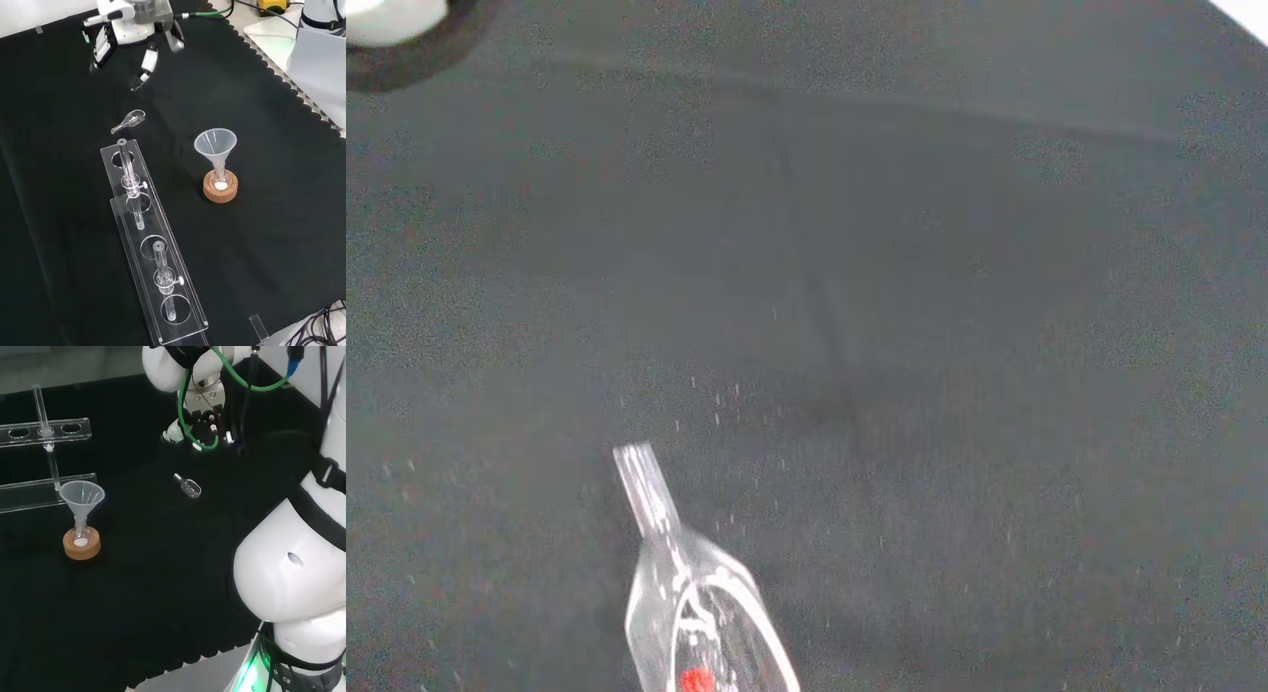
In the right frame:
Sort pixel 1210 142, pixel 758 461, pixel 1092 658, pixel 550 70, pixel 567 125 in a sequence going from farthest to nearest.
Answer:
pixel 1210 142 > pixel 550 70 > pixel 567 125 > pixel 758 461 > pixel 1092 658

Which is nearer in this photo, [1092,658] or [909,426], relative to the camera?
[1092,658]

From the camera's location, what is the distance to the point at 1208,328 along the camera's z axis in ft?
1.401

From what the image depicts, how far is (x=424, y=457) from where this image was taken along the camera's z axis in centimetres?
27.2

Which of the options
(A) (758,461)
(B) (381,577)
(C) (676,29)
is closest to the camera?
(B) (381,577)

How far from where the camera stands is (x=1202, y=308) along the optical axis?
1.446 ft

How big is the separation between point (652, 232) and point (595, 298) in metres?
0.052

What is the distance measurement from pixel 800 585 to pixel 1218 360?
24.7 cm

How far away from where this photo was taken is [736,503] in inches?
11.24

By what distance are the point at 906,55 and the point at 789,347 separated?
0.315 m

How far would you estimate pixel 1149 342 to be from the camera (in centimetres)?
40.8

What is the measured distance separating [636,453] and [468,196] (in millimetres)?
153

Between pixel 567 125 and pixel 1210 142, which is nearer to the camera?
pixel 567 125

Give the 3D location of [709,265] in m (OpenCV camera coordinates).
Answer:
(-0.043, -0.035, 0.374)

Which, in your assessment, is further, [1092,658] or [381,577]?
[1092,658]

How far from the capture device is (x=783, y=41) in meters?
0.556

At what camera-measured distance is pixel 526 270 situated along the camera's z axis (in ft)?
1.135

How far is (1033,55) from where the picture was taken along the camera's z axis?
63.7cm

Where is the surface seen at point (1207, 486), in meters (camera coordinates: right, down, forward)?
(0.153, 0.054, 0.343)

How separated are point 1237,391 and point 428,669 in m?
0.337

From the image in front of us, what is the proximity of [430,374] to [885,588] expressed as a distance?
166 mm

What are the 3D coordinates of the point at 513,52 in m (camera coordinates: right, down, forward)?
(-0.156, -0.155, 0.466)

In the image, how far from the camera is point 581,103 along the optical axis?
0.446m
